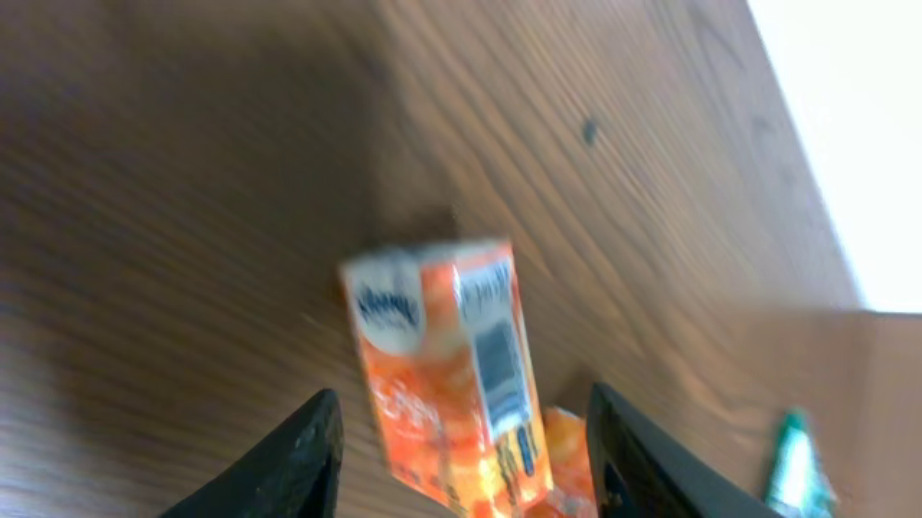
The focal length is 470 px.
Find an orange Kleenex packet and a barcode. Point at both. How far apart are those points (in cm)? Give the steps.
Orange Kleenex packet: pixel (430, 294), depth ≈ 11.4 cm
Barcode: pixel (500, 367), depth ≈ 11.9 cm
Offset in the image plane ≈ 2.6 cm
Depth offset = 11.9 - 11.4 = 0.5 cm
Distance = sqrt(offset in the image plane^2 + depth offset^2) = sqrt(2.6^2 + 0.5^2) = 2.6 cm
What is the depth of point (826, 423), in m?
0.523
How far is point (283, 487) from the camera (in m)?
0.066
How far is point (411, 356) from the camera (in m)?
0.125
